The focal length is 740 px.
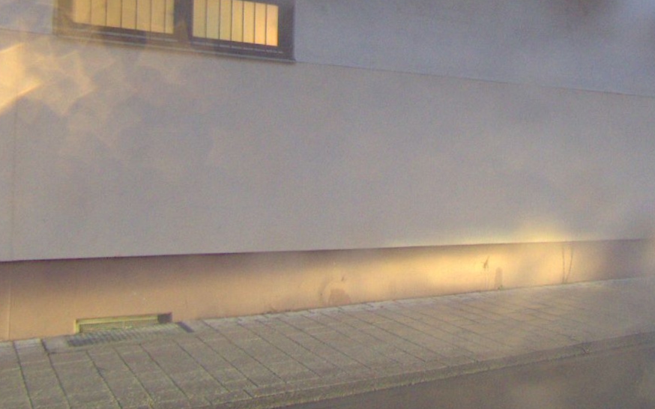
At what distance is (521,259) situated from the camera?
29.0ft

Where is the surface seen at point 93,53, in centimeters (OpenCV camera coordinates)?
(-203, -128, 670)

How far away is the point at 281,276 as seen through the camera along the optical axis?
7.52 metres

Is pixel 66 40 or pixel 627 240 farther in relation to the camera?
pixel 627 240

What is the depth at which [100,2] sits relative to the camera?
6811 mm

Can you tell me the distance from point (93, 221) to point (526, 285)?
4.89 metres

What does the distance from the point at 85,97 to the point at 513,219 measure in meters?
4.94

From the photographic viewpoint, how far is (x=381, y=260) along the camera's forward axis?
8018mm

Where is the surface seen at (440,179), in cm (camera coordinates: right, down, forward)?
(129, -27, 827)

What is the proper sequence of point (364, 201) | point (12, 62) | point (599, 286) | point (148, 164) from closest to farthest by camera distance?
point (12, 62), point (148, 164), point (364, 201), point (599, 286)

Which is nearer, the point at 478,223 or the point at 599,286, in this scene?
the point at 478,223

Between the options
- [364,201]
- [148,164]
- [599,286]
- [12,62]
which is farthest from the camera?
[599,286]

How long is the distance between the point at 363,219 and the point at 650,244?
4538 millimetres

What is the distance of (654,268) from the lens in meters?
9.72

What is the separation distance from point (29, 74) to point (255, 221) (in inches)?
91.8

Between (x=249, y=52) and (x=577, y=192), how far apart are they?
4.58 meters

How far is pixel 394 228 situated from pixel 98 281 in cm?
302

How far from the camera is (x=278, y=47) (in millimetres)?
7460

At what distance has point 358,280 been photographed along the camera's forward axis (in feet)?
25.8

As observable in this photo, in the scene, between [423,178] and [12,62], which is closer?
[12,62]

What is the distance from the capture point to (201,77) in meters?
7.11

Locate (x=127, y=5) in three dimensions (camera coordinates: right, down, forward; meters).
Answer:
(-1.81, -1.75, 6.90)

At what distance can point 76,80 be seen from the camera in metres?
6.63
